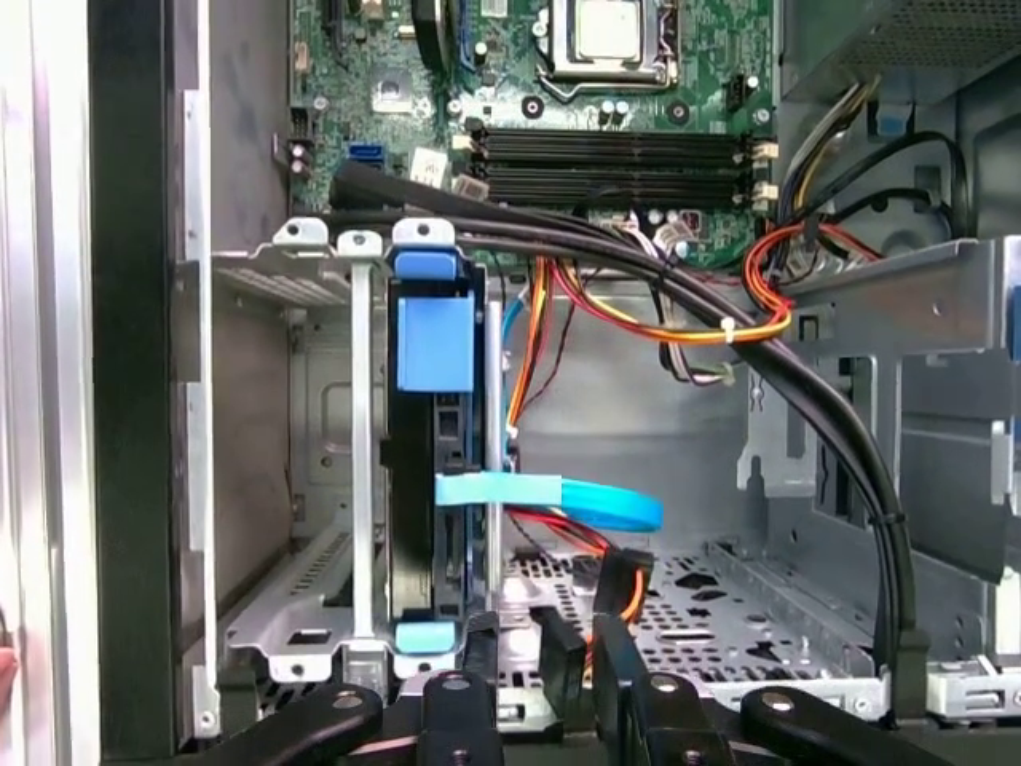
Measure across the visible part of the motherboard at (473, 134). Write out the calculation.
Physical size ≈ 24.2 cm
Edges: (292, 134), (771, 134)
Apparent size = 771 - 292 = 479 px
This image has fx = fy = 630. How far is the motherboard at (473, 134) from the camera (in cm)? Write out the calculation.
Depth = focal length × physical size / apparent size = 630 × 24.2 / 479 = 31.8 cm
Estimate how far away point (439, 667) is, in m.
0.179
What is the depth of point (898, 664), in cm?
17.7
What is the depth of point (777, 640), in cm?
22.8
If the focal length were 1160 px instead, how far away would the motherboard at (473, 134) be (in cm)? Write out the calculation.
Depth = focal length × physical size / apparent size = 1160 × 24.2 / 479 = 58.6 cm
